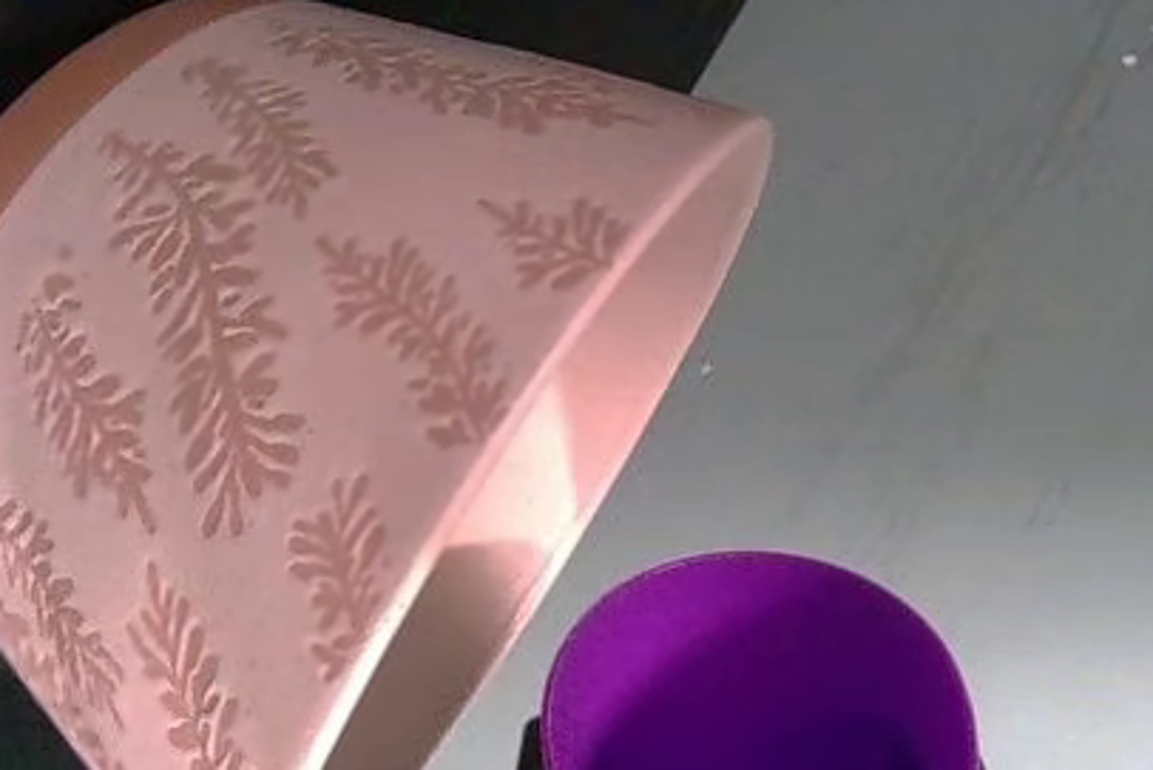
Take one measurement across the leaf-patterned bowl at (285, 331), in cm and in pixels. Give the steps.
Actual size ≈ 9.8 cm
Opposite edges: (37, 701), (475, 43)
Size in the image = √((475 - 37)² + (701 - 43)²) = 790 px
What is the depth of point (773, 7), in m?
0.763
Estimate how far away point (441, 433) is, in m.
0.107
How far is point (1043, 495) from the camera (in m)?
0.727
